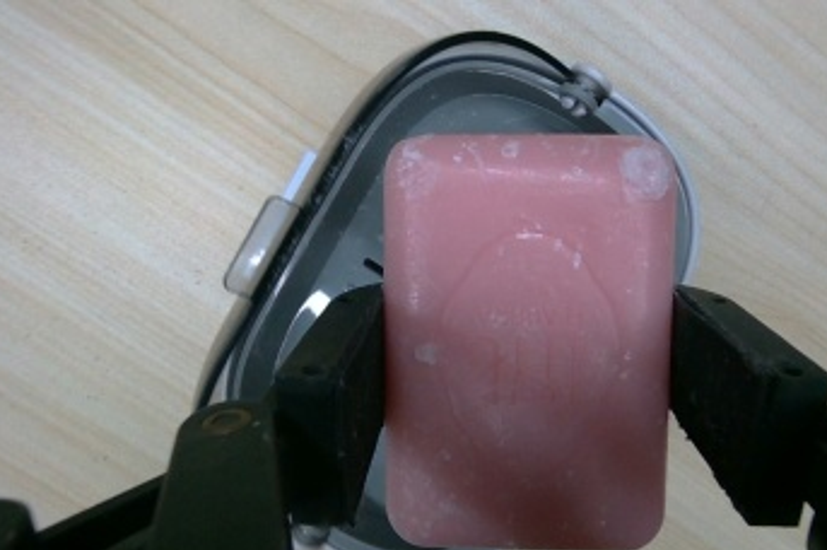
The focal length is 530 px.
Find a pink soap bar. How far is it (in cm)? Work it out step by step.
Pixel: (529, 244)
Opposite edges: (530, 136), (530, 546)
Apparent size = 546 − 136 = 410 px
Physical size ≈ 6.8 cm
Distance from the camera = focal length × physical size / apparent size = 530 × 6.8 / 410 = 8.8 cm
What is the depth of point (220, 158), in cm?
16.1
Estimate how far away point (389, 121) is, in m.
0.125
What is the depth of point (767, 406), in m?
0.069
